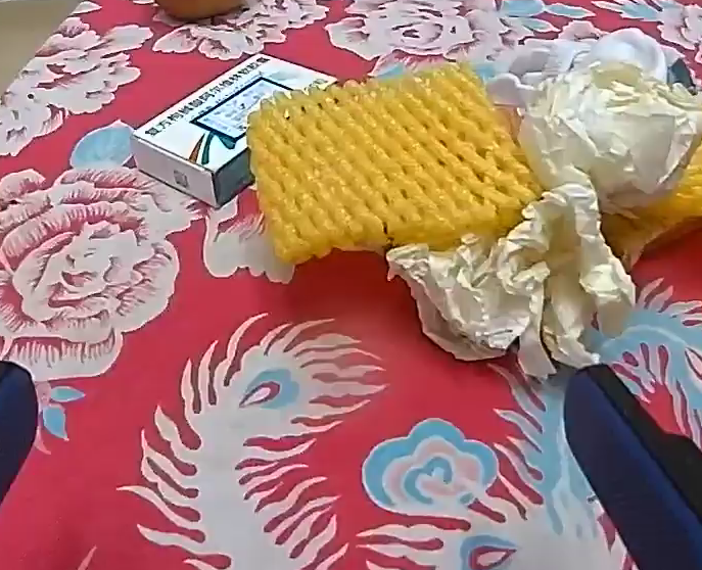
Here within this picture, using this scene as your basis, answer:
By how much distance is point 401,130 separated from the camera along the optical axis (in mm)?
189

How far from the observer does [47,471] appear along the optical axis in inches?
6.50

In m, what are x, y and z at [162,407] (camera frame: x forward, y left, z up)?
(0.185, 0.057, -0.039)

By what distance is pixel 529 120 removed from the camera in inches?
6.95

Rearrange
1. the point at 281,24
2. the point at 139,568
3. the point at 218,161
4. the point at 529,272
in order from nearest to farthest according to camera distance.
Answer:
the point at 139,568 < the point at 529,272 < the point at 218,161 < the point at 281,24

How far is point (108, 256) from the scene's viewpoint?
0.740 feet

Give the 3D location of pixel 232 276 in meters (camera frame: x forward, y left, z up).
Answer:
(0.223, 0.042, 0.003)

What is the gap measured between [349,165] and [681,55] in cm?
31.6

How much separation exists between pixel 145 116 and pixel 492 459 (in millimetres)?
226

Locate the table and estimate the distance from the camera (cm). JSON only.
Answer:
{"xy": [130, 531], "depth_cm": 15.6}

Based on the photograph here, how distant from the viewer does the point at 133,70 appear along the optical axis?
1.062ft

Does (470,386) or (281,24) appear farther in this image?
(281,24)

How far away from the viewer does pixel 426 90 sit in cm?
19.3

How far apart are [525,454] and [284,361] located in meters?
0.08

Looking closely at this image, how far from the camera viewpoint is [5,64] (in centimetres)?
139.8

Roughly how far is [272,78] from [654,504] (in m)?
0.25

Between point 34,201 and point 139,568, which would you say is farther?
point 34,201

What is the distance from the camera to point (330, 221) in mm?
181
